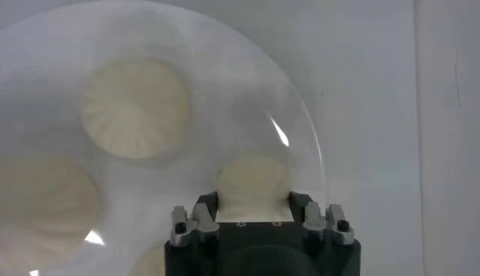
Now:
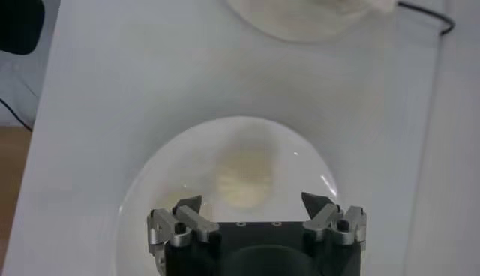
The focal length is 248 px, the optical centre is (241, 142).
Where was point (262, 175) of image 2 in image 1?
[174, 101]
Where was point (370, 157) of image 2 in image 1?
[343, 50]
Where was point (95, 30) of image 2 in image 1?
out of view
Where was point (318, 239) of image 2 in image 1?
on the gripper
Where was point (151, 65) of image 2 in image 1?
out of view
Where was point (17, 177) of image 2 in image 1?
out of view
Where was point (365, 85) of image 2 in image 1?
out of view
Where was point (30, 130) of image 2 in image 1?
out of view
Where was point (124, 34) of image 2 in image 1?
out of view
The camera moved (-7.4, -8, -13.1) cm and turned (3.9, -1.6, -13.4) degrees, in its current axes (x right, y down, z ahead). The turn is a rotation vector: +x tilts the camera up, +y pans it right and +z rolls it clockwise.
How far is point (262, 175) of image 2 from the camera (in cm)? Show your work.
Match in image 1: (174, 101)
Lens distortion: small
Without the rotation = (174, 101) rotated by (-3.9, 1.6, 13.4) degrees = (191, 105)
Disparity in x = 191 − 262 = -71 px
Pixels from centre = 191 − 241 = -50 px
Depth = (focal length × move right − pixels from centre × move ahead) / disparity = (248 × (-7.4) − (-50) × (-13.1)) / (-71) = (-1835.2 − 655) / (-71) = -2490.2 / (-71) = 35.1 cm
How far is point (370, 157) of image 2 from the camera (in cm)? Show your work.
Match in image 1: (343, 50)
Lens distortion: small
Without the rotation = (343, 50) rotated by (-3.9, 1.6, 13.4) degrees = (366, 94)
Disparity in y = 94 − 157 = -63 px
Pixels from centre = 94 − 142 = -48 px
Depth = (focal length × move down − pixels from centre × move ahead) / disparity = (248 × (-8) − (-48) × (-13.1)) / (-63) = (-1984 − 628.8) / (-63) = -2612.8 / (-63) = 41.5 cm
